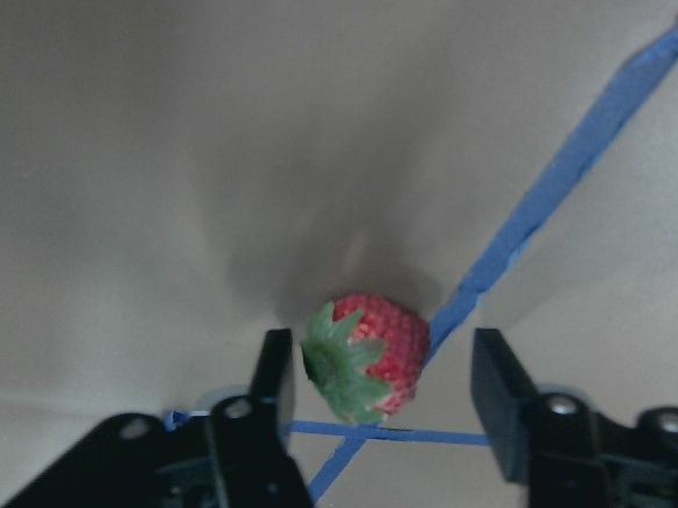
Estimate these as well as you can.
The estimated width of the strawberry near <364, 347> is 2.9 centimeters.
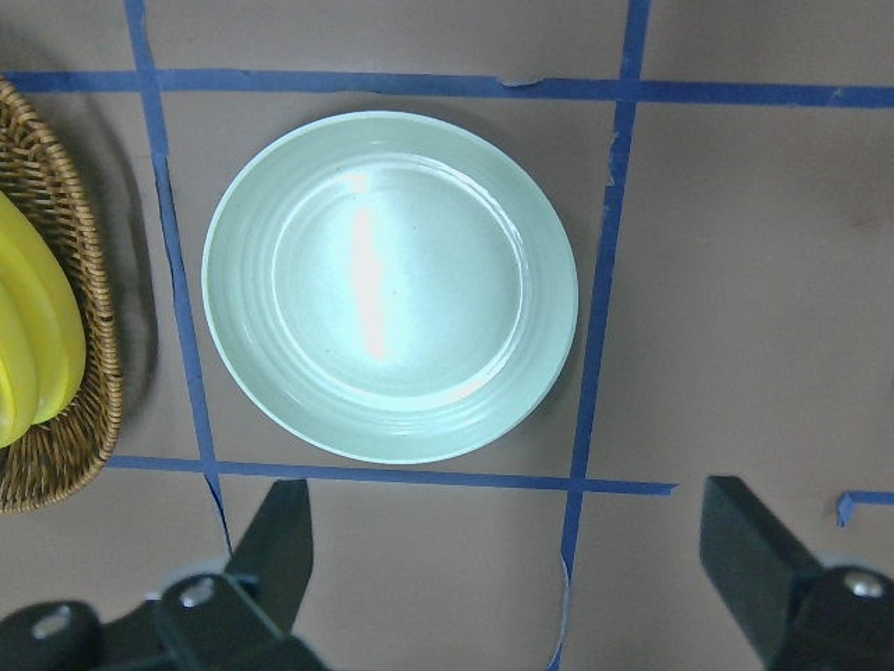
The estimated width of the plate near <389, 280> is 19.5 centimeters.
